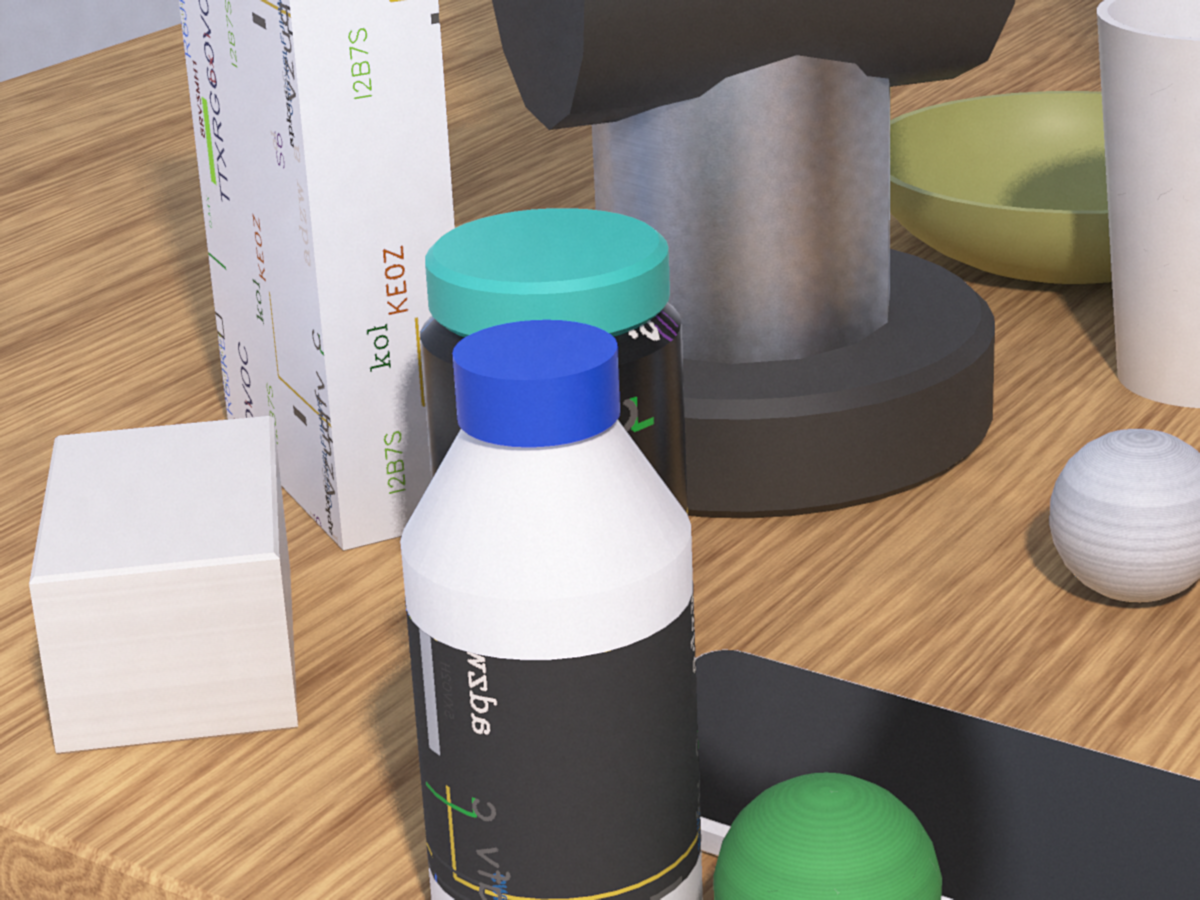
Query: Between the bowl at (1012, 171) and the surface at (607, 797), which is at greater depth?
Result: The bowl at (1012, 171)
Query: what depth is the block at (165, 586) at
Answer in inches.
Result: 20.9 in
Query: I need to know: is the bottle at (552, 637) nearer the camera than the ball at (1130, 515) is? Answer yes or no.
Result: Yes
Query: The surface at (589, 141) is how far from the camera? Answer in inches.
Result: 38.6 in
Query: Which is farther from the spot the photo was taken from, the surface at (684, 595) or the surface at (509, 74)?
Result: The surface at (509, 74)
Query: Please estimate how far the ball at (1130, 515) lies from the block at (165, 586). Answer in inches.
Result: 8.9 in
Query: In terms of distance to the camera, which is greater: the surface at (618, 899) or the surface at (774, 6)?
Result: The surface at (774, 6)
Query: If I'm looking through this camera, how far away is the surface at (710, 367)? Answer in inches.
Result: 25.7 in
